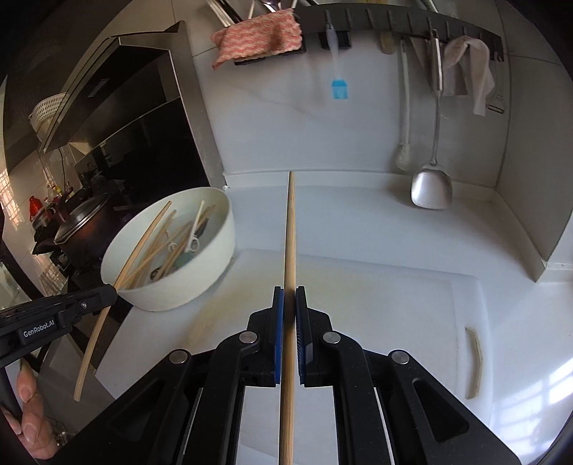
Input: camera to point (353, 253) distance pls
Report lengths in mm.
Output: 340 millimetres
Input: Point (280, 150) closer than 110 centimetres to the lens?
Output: Yes
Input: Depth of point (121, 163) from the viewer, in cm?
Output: 58.0 centimetres
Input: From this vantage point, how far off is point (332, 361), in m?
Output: 0.070 metres
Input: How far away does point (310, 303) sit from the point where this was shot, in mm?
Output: 277 millimetres
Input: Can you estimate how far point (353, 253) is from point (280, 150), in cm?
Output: 32.2 centimetres
